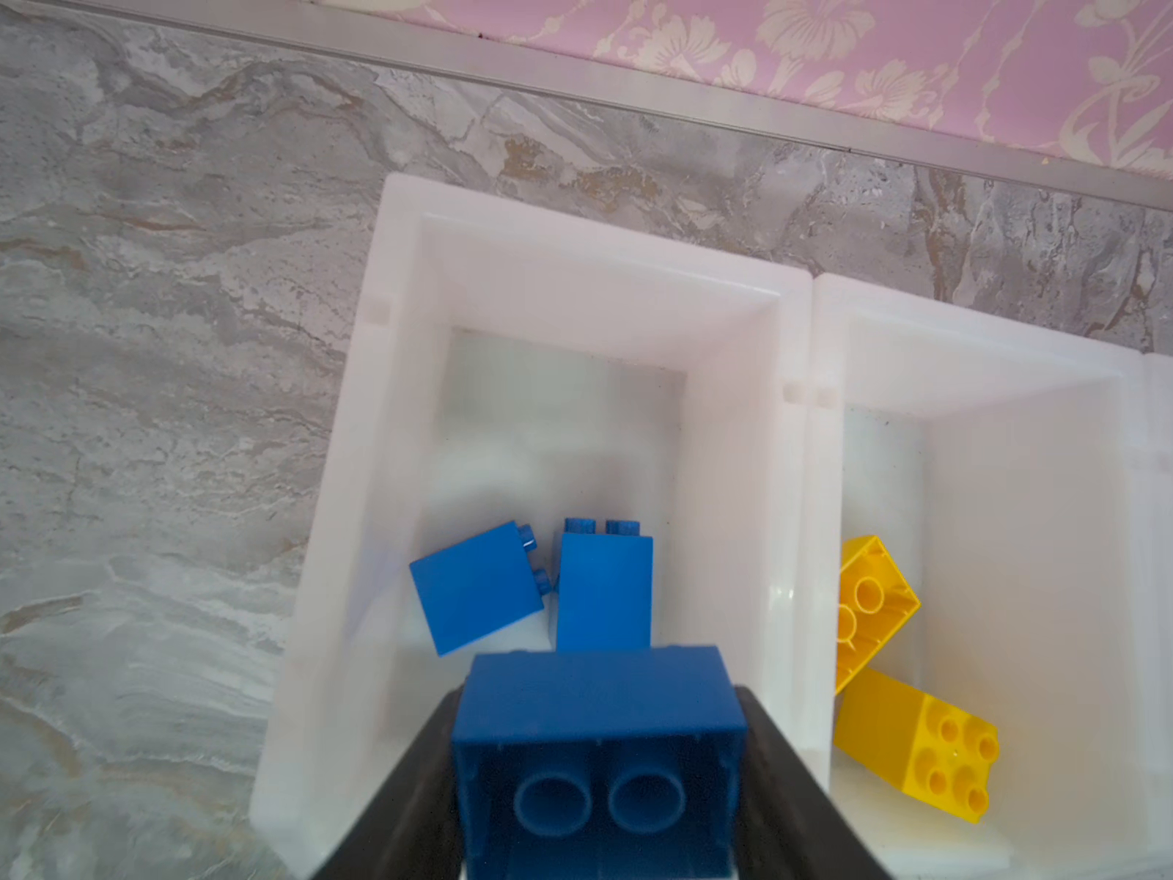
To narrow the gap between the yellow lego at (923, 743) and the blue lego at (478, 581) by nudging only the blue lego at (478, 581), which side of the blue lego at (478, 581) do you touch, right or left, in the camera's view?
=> Left
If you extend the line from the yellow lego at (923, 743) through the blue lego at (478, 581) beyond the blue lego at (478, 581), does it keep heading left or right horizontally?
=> Left
